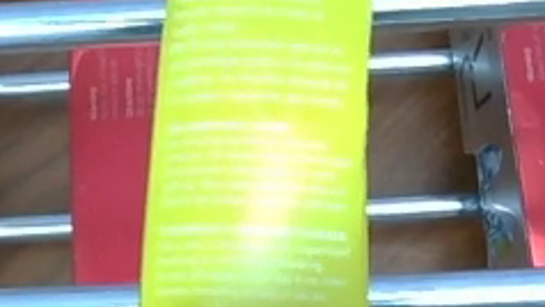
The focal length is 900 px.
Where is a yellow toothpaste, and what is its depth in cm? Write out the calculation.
Location: (255, 90)
Opposite edges: (161, 62), (367, 70)
Size in the image = sqrt((367 - 161)**2 + (70 - 62)**2) = 206 px
Physical size ~ 3.1 cm
Depth = focal length * physical size / size in the image = 900 * 3.1 / 206 = 13.5 cm
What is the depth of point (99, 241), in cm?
28.6
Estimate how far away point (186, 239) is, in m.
0.125
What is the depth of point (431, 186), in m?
0.360
